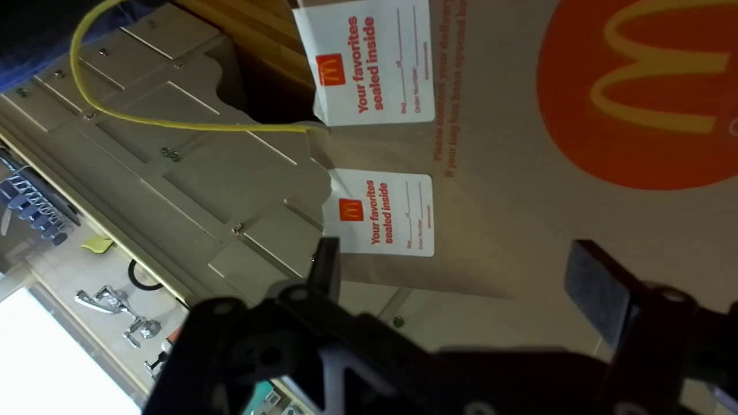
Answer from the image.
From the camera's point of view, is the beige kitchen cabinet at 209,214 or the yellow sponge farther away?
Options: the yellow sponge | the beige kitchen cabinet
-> the yellow sponge
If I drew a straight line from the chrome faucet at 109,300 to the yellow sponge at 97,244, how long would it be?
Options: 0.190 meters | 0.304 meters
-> 0.304 meters
